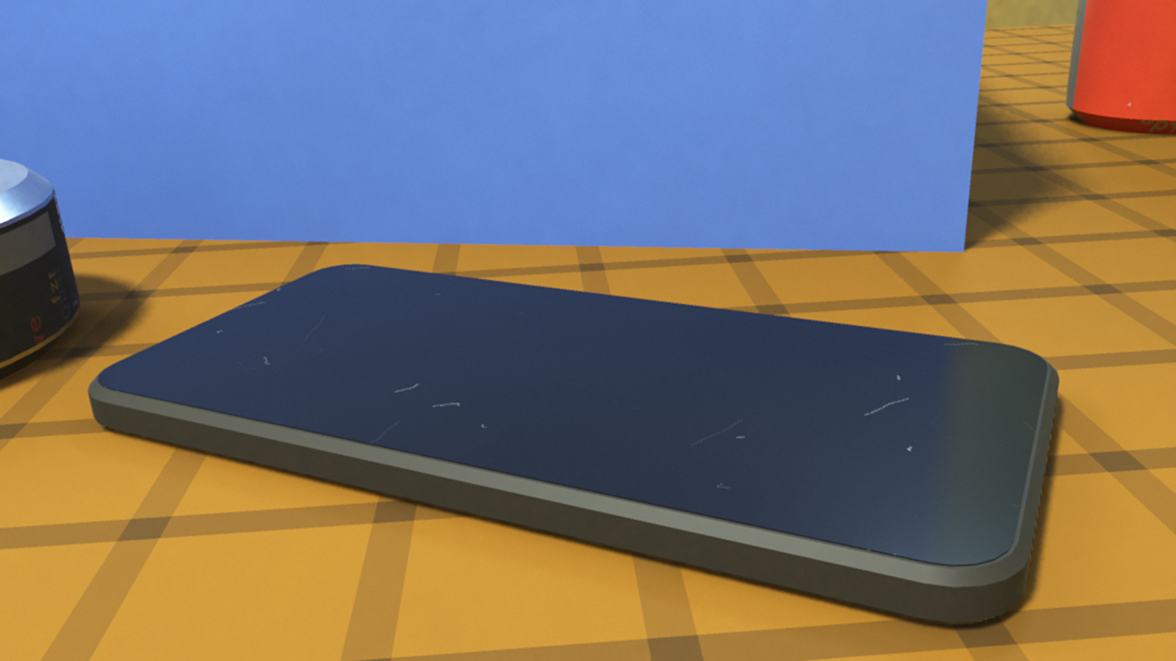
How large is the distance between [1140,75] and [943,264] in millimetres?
174

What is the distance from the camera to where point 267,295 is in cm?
22.6

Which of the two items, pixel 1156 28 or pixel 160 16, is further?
pixel 1156 28

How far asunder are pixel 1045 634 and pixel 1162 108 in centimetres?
30.5

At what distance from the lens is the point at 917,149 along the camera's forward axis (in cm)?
25.3

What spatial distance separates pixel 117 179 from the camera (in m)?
0.297

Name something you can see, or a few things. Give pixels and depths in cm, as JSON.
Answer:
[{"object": "phone", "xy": [631, 427], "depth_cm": 16.1}]

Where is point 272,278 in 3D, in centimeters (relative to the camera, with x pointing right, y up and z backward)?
(-7.9, 1.3, -26.3)

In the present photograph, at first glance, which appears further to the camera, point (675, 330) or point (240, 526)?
point (675, 330)

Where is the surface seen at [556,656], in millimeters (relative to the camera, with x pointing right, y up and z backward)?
(-4, -39, -124)

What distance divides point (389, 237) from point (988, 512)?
192 millimetres

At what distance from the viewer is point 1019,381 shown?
170 mm

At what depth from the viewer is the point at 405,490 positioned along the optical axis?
15.7 cm

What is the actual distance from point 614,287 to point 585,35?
64mm

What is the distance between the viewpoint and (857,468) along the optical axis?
14.6 cm

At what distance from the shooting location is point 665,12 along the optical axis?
0.826ft

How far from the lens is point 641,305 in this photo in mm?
210
